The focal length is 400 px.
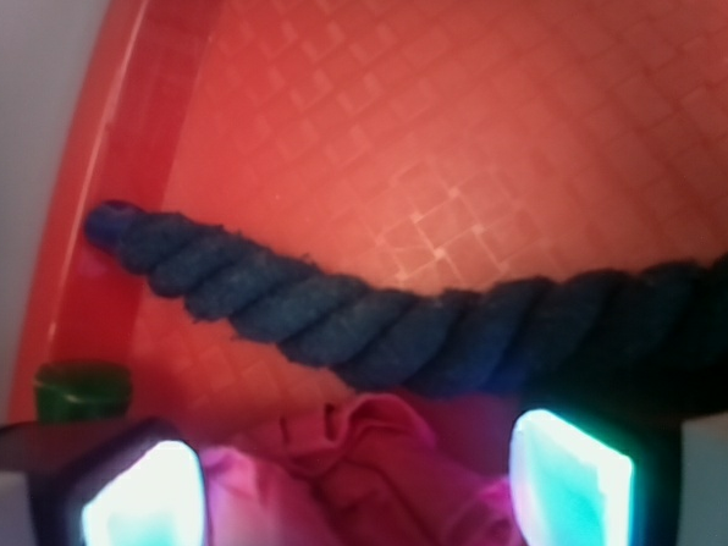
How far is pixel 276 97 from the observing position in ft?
0.28

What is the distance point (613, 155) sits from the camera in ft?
0.23

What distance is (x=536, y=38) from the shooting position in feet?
0.24

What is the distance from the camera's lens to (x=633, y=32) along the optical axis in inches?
2.75

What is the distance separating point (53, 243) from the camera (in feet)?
0.28

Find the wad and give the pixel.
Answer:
(389,481)

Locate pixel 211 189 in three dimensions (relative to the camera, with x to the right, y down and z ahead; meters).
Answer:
(-0.034, -0.019, 0.089)

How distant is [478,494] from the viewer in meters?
0.06

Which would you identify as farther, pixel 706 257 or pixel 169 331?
pixel 169 331

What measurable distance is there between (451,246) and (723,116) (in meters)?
0.05

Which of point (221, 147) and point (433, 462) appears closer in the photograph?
point (433, 462)

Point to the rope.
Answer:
(389, 323)

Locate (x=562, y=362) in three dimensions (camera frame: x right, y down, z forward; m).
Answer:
(0.029, 0.013, 0.058)

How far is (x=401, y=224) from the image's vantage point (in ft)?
0.26

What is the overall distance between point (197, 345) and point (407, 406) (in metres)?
0.05

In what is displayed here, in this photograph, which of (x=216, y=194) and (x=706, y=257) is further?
(x=216, y=194)

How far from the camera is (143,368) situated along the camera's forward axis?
3.57 inches

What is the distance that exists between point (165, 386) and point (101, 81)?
0.228ft
